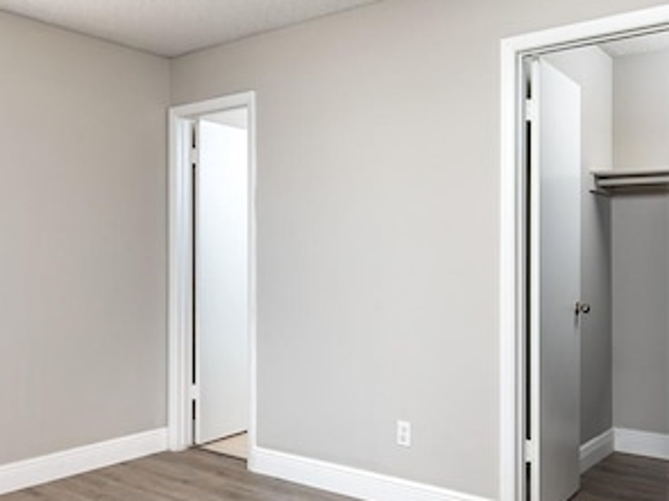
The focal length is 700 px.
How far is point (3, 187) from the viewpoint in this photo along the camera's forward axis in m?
3.54

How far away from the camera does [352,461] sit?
3.62 metres

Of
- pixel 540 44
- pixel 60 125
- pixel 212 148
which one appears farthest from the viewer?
pixel 212 148

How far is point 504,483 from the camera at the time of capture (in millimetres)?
3115

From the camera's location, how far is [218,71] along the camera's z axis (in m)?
4.24

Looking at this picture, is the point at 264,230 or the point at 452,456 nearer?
the point at 452,456

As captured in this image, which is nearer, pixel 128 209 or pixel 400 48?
pixel 400 48

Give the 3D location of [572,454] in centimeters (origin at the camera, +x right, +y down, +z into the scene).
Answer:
(120, 103, 365)

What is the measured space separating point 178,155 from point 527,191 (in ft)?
7.36

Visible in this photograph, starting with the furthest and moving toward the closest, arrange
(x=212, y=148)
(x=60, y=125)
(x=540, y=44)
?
(x=212, y=148)
(x=60, y=125)
(x=540, y=44)

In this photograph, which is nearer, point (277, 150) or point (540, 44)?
point (540, 44)

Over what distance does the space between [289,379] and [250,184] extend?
3.75 feet

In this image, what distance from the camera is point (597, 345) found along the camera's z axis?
4.39 metres

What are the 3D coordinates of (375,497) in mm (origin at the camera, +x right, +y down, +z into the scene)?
(194, 1230, 3505)

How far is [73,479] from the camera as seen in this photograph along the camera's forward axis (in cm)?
377

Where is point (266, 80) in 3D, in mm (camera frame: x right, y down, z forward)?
(-401, -979, 4004)

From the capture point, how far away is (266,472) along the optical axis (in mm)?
3954

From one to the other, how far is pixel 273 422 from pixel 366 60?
2.05m

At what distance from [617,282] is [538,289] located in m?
1.79

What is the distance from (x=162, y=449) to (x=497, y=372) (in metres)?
2.32

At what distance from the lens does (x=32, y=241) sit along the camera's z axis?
369cm

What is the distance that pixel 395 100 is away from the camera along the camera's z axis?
3.49 m

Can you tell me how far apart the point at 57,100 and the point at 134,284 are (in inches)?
46.5
